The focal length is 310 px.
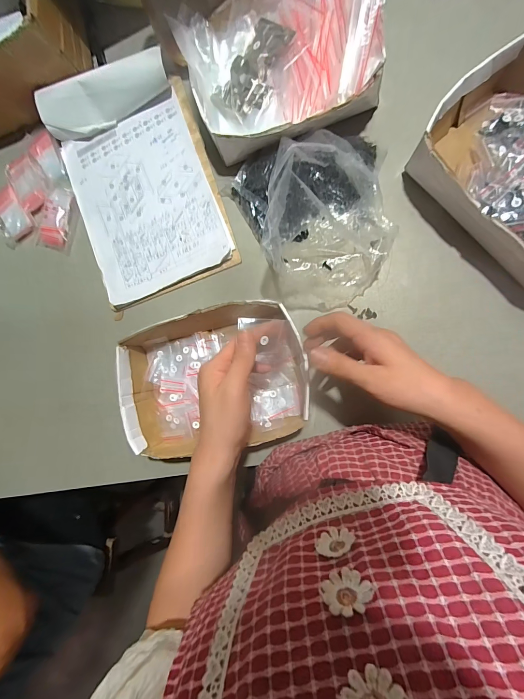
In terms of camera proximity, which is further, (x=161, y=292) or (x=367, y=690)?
(x=161, y=292)

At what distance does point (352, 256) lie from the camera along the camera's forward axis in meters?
0.432

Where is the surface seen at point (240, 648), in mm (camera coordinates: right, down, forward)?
(-12, 166, 172)

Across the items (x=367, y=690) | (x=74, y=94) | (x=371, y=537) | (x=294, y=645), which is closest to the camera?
(x=367, y=690)

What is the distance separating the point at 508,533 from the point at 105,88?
677 millimetres

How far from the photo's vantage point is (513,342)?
399mm

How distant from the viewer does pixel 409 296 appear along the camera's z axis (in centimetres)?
42.4

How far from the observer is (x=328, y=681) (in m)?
0.146

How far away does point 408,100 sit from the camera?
433 mm

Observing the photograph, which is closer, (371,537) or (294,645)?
(294,645)

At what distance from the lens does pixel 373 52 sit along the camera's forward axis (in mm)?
362

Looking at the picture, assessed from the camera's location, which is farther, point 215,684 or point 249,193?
point 249,193

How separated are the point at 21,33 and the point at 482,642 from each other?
28.61 inches

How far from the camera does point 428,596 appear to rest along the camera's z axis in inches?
6.45

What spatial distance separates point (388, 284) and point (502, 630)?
366mm

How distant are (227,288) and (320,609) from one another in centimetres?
38.5

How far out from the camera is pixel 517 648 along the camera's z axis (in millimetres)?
138

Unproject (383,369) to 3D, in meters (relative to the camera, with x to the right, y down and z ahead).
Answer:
(0.109, 0.018, 0.280)

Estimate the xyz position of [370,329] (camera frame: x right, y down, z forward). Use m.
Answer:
(0.102, -0.019, 0.294)

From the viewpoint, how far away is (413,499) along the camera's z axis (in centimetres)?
22.2

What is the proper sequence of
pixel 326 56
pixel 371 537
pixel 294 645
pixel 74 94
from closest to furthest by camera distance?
pixel 294 645 < pixel 371 537 < pixel 326 56 < pixel 74 94

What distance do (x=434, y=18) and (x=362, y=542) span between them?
0.658 meters

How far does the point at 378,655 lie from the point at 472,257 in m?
0.437
